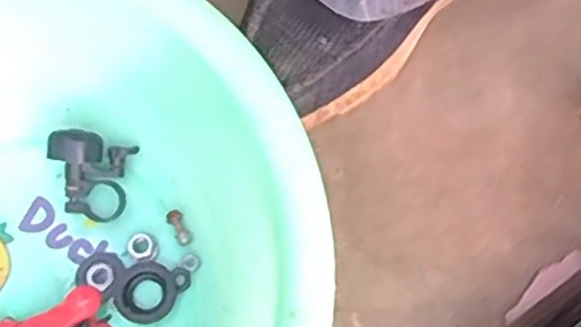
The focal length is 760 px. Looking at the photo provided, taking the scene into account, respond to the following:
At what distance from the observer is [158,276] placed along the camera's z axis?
443 millimetres

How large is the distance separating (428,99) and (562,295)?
0.147m

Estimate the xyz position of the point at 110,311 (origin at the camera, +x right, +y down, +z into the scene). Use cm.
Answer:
(-10.6, 8.7, 44.0)

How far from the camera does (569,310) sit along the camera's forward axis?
1.407 ft

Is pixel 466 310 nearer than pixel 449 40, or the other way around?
pixel 466 310

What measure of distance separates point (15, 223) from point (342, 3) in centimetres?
23.9

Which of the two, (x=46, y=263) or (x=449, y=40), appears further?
(x=449, y=40)

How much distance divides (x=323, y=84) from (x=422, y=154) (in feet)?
0.260

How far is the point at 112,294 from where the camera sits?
1.444 feet

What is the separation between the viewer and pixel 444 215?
472mm

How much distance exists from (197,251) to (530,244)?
202mm

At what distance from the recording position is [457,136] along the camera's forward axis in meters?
0.491

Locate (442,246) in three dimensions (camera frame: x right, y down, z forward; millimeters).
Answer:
(92, 50, 465)

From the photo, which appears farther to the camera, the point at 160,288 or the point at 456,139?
the point at 456,139

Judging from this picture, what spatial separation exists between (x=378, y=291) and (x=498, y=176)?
108 mm

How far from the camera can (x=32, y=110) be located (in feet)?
1.544

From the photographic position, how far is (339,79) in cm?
46.5

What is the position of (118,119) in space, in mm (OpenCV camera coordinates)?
(-108, -28, 471)

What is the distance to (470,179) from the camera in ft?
1.576

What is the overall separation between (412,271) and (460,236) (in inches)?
1.50

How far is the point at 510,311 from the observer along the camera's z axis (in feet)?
1.467
